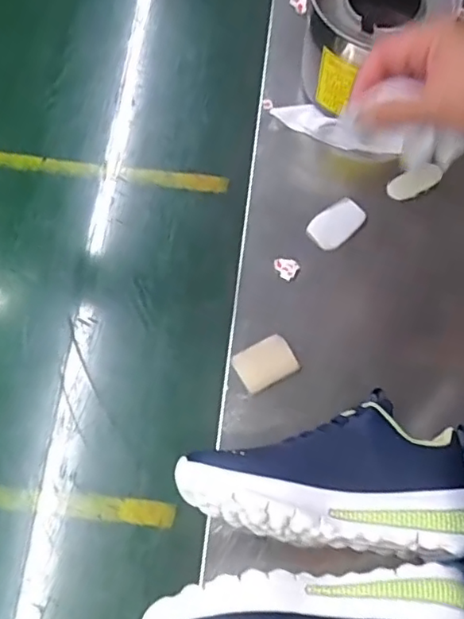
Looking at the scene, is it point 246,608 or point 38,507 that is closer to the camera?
point 246,608

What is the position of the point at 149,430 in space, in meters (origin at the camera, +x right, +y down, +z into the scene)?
(-0.079, 0.118, 0.565)

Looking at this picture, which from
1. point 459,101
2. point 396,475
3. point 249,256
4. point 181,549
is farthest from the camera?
point 249,256

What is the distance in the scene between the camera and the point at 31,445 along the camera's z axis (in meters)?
0.56

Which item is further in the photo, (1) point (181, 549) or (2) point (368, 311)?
(2) point (368, 311)

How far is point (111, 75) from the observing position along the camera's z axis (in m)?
0.71

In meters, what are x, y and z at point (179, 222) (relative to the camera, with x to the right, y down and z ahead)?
(-0.055, -0.091, 0.645)

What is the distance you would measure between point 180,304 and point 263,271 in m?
0.09

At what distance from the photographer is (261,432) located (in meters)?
0.53

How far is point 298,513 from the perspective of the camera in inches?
16.52

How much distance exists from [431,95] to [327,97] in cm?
25.4

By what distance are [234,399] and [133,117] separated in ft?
1.15

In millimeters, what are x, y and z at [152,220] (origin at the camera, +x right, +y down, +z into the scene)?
(-83, -93, 645)

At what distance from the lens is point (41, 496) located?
0.54 m

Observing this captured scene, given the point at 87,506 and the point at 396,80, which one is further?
the point at 87,506

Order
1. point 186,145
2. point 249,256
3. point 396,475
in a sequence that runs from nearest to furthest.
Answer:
1. point 396,475
2. point 249,256
3. point 186,145

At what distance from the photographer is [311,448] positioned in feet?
1.51

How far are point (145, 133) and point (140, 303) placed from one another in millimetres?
204

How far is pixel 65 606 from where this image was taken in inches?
20.04

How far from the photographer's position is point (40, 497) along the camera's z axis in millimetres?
539

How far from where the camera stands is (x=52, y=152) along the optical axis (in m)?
0.68

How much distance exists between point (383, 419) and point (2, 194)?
1.517 feet

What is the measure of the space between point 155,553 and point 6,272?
1.047 ft
